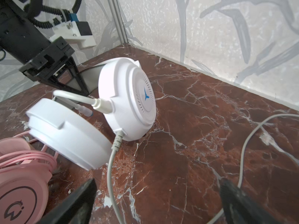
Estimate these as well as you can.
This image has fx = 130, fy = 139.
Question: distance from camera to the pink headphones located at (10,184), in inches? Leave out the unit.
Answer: 6.9

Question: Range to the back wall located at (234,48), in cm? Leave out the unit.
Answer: 31.5

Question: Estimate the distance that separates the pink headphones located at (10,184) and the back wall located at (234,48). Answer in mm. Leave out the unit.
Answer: 488

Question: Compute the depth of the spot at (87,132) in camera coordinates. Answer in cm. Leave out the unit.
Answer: 13.1

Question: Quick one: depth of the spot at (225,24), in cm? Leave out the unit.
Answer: 30.5

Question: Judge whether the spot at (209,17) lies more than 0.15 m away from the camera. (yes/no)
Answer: yes

